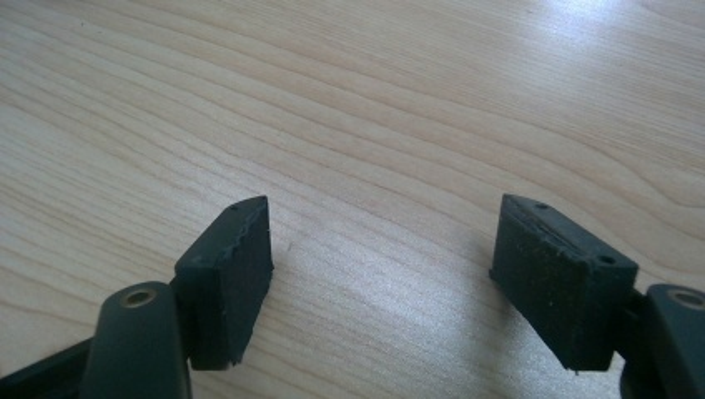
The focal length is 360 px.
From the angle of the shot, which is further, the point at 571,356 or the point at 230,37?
the point at 230,37

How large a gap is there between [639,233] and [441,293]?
66 mm

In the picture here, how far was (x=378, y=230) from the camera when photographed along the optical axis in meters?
0.11

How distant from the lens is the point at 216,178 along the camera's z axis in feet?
0.40

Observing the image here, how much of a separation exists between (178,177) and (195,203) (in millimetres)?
13

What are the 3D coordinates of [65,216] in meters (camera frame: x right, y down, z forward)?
(-0.093, 0.006, 0.116)

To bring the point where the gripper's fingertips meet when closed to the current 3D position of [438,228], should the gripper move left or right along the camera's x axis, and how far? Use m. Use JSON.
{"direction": "right", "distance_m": 0.018}

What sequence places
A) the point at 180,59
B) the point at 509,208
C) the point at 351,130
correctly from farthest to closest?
the point at 180,59 > the point at 351,130 > the point at 509,208

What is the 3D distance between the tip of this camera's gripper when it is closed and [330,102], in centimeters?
5.5

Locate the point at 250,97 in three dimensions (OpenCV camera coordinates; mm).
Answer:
(-40, -40, 142)

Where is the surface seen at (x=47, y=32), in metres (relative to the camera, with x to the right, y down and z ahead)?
(-0.139, -0.076, 0.163)

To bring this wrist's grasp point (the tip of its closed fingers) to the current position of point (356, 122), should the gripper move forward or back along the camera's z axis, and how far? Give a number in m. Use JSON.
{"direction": "forward", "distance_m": 0.022}

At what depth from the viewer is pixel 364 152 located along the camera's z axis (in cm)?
12.8

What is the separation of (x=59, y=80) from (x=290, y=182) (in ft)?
0.37

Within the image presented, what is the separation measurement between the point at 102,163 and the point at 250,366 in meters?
0.09

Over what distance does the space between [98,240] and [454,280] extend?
0.360 ft

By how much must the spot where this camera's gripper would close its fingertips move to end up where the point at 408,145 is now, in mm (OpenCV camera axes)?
(11, -26, 17)

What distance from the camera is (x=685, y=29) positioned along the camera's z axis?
15.9 cm

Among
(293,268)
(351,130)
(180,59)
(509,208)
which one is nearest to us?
(509,208)

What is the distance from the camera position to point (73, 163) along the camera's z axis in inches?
5.00

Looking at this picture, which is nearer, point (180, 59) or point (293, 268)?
point (293, 268)

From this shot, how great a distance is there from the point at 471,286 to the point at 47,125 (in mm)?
162

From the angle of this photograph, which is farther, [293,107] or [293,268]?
[293,107]

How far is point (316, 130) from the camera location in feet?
0.44

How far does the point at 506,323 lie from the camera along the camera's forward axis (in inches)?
3.87

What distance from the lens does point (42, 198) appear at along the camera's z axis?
0.12 meters

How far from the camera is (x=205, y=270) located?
63 mm
